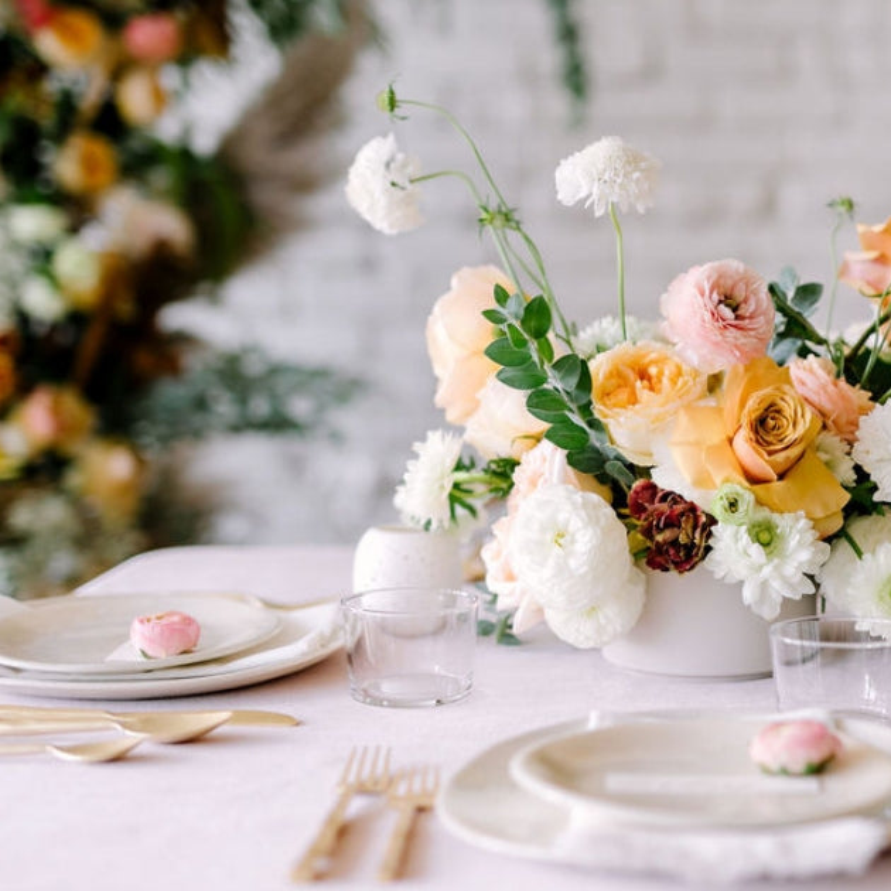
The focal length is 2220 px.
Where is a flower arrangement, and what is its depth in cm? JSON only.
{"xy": [740, 417], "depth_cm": 135.8}
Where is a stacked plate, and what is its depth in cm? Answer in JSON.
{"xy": [695, 794], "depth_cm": 113.0}
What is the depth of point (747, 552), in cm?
135.6
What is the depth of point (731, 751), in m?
1.185
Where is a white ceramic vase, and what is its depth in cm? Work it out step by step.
Pixel: (699, 630)
Edge pixels: (601, 649), (813, 611)
Size in pixels = sqrt((813 - 601)^2 + (649 - 611)^2) = 215 px
True size ≈ 13.8 cm
Depth = focal length * true size / size in pixels = 2220 * 13.8 / 215 = 142.5 cm
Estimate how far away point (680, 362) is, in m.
1.382
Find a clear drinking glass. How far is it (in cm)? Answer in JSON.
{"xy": [845, 666], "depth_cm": 128.2}
